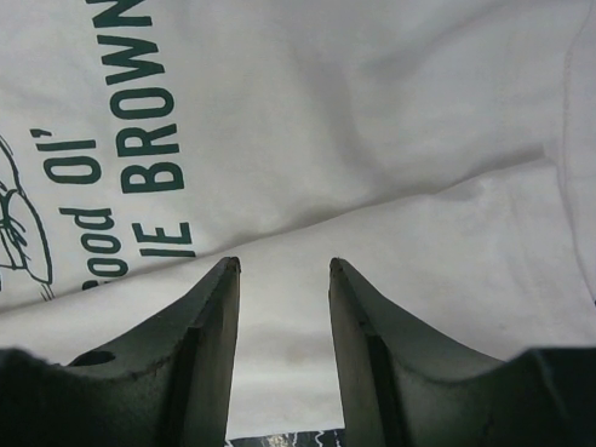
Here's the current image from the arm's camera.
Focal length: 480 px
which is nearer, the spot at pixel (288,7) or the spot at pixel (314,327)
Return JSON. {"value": "spot at pixel (288,7)"}
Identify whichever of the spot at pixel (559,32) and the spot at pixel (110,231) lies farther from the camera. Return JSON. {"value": "spot at pixel (110,231)"}
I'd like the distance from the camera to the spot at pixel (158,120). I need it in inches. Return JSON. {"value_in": 8.5}
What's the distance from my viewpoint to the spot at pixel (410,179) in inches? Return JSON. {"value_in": 8.8}
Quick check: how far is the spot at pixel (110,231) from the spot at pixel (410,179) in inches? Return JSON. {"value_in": 5.9}
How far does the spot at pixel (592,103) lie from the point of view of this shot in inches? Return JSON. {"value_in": 8.1}
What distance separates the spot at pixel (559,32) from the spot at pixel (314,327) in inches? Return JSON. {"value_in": 7.1}
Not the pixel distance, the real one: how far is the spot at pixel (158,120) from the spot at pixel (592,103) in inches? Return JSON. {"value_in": 7.6}
